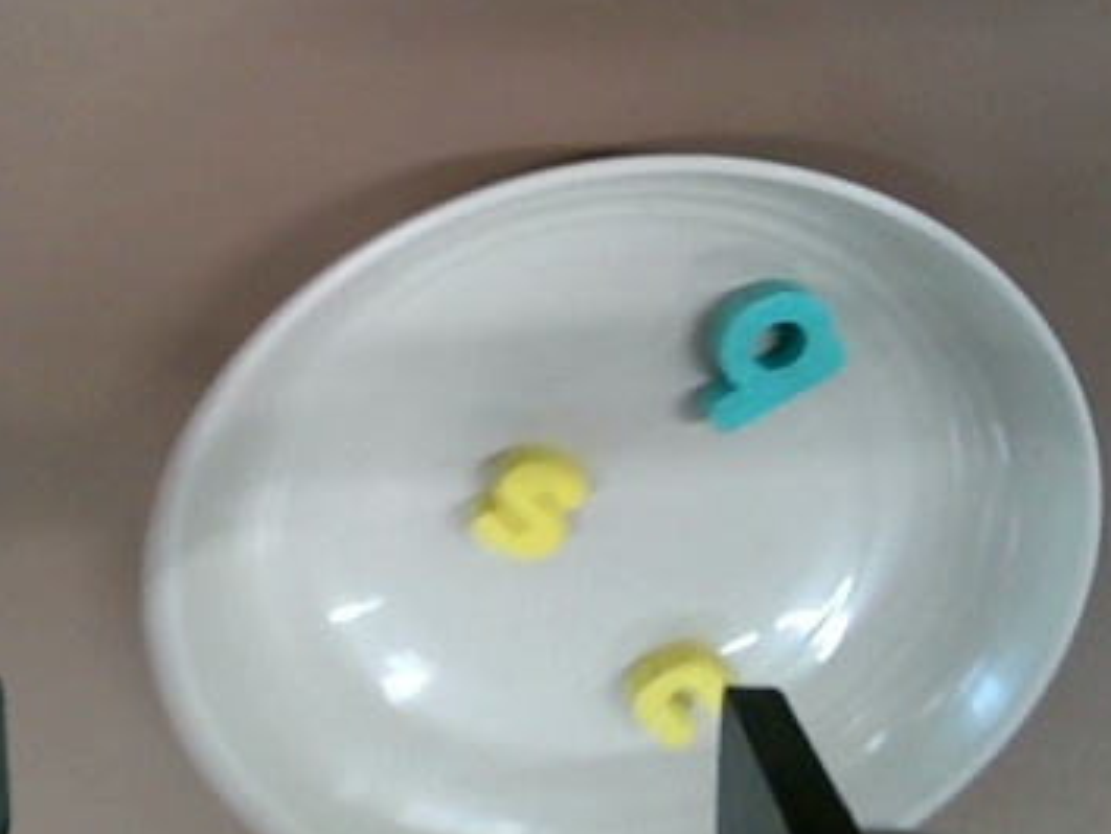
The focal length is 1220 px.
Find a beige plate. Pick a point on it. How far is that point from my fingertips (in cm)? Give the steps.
Where the fingertips would meet: pixel (373, 713), depth ≈ 16.4 cm
Beige plate: pixel (293, 459), depth ≈ 25.5 cm
Ahead = object depth - fingertip depth = 25.5 - 16.4 = 9.1 cm
Right of the fingertips ≈ -2.3 cm
Down from the fingertips ≈ -2.0 cm
Total distance = sqrt(ahead^2 + right^2 + down^2) = sqrt(9.1^2 + (-2.3)^2 + (-2.0)^2) = 9.6 cm
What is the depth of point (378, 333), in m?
0.246
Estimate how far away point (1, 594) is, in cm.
27.6
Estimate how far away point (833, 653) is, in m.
0.284
